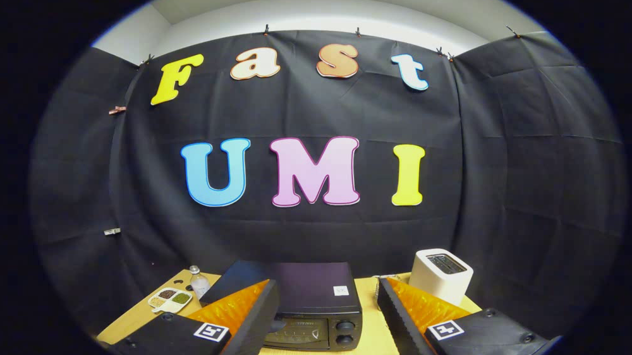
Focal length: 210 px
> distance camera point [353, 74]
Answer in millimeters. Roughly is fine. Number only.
867
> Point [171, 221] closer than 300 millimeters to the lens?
No
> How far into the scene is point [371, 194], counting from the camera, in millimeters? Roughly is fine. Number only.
839
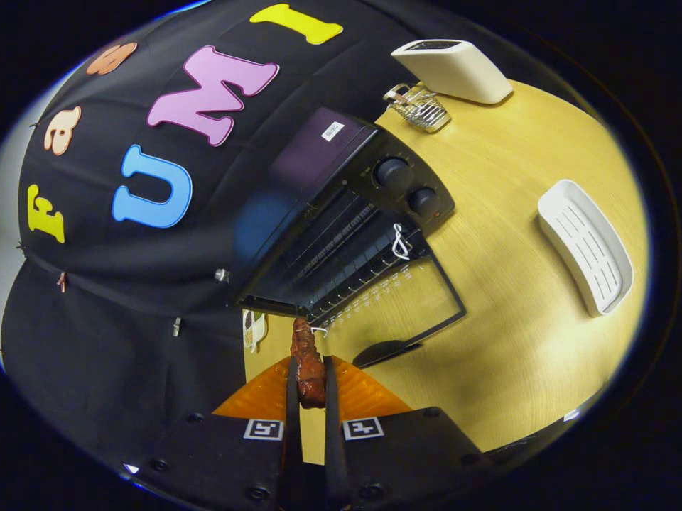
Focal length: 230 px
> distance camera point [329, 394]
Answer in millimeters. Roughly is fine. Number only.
86
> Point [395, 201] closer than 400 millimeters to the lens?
Yes
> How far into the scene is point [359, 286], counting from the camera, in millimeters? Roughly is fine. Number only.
345
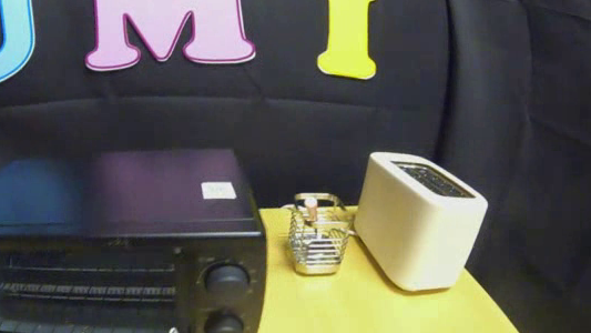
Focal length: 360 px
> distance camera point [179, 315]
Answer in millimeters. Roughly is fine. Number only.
285
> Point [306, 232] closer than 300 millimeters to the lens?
No
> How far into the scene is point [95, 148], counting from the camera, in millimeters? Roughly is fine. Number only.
690
